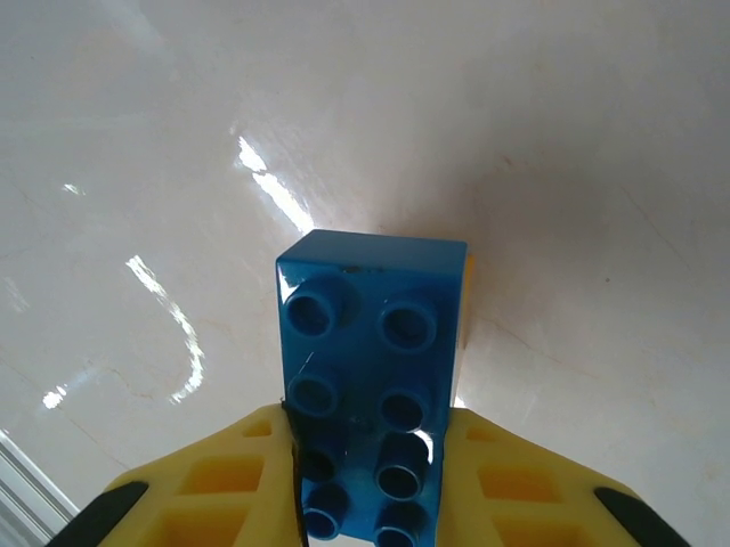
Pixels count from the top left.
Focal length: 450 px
3D dist the blue eight-stud brick located at (x=371, y=302) to point (x=21, y=184) - 16.8 cm
the blue eight-stud brick located at (x=371, y=302) z distance from camera - 7.3 cm
point (x=324, y=405) camera range - 8.0 cm
point (x=559, y=190) to point (x=73, y=352) straight line - 20.4 cm
camera-to-point (x=559, y=190) distance - 11.2 cm
distance from point (x=708, y=242) to point (x=324, y=405) - 9.8 cm
depth at point (x=110, y=217) - 16.1 cm
depth reading for point (x=19, y=253) - 18.4 cm
